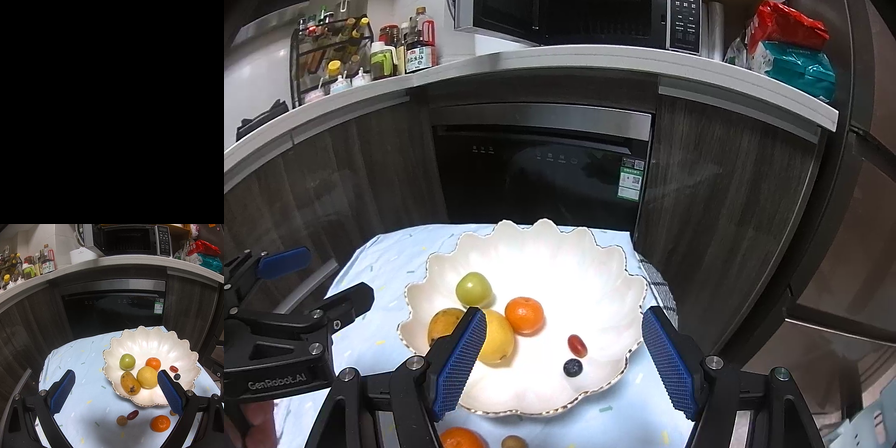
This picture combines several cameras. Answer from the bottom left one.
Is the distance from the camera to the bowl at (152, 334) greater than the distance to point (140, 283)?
nope
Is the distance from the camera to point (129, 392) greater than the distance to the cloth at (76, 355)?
nope
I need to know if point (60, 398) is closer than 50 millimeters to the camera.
nope
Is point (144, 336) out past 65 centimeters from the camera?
nope
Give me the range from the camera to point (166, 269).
36.1 centimeters
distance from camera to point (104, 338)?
45.7 centimeters
